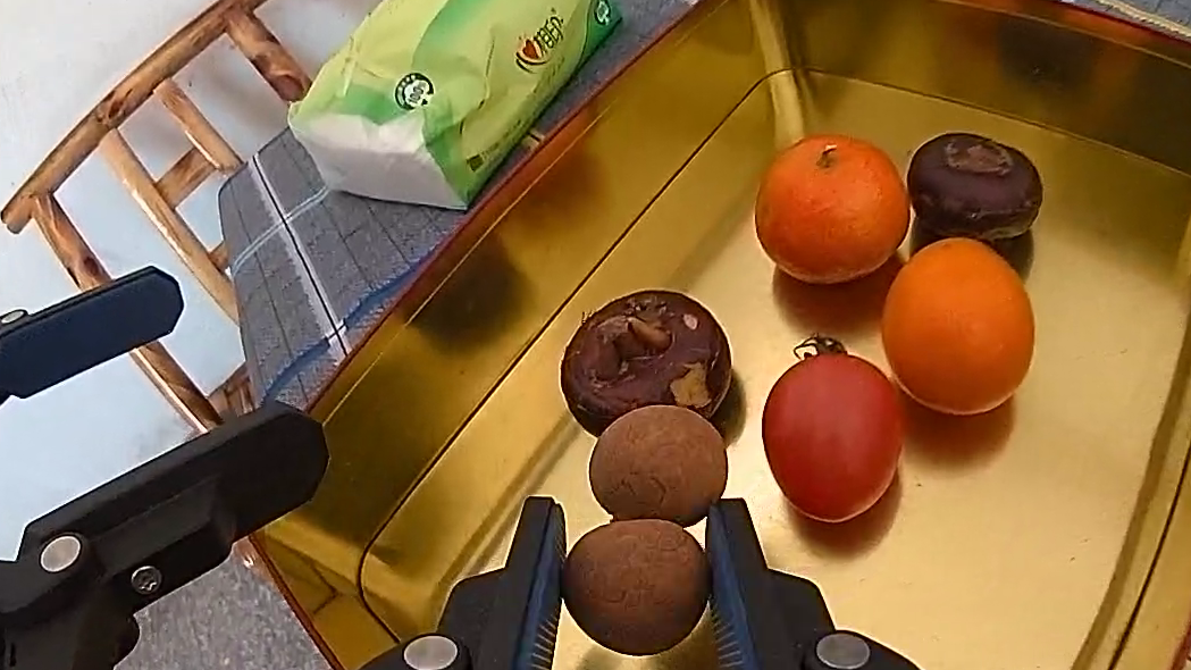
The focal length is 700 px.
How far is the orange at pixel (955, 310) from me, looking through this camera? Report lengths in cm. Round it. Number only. 14
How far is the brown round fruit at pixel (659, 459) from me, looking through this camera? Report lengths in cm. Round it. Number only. 12
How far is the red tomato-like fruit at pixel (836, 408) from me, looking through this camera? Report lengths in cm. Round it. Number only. 13
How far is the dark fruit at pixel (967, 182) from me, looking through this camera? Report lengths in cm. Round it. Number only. 16
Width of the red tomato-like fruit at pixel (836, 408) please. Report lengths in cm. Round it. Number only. 3
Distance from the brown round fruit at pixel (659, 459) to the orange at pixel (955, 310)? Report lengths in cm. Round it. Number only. 7
